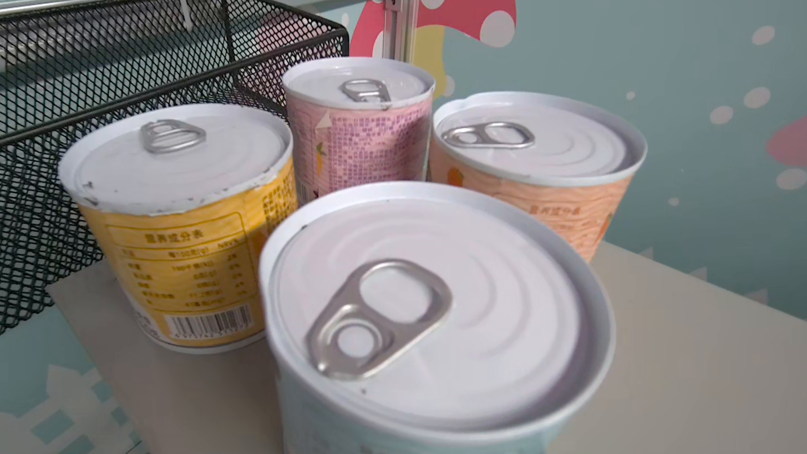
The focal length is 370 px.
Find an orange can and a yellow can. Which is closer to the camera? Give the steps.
Orange can: pixel (535, 150), depth ≈ 13.3 cm
Yellow can: pixel (180, 184), depth ≈ 11.3 cm
Comparison: 11.3 < 13.3
Closer: yellow can
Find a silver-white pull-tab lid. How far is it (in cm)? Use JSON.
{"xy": [391, 337], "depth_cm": 7.0}
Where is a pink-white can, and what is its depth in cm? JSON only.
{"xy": [358, 103], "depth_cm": 15.7}
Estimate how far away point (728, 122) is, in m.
0.402
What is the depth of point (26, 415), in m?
0.376
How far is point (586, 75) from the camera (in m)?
0.463
